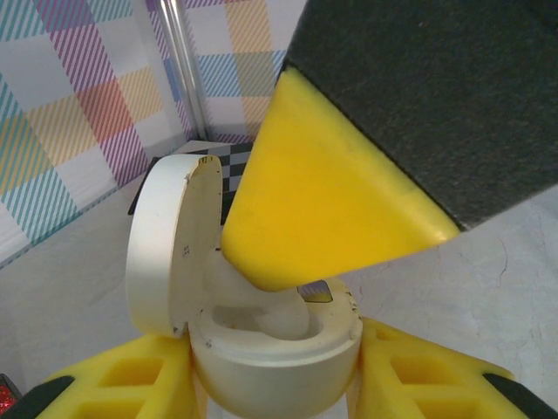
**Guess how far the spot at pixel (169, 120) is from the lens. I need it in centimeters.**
It's roughly 74.2 cm from the lens.

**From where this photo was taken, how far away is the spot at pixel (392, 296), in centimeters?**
Around 34.0 cm.

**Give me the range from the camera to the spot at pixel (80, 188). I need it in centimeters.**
It's 57.6 cm away.

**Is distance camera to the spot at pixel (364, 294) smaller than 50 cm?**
yes

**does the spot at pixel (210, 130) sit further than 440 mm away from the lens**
yes

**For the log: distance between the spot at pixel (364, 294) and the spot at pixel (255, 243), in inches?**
Looks like 12.1 in.

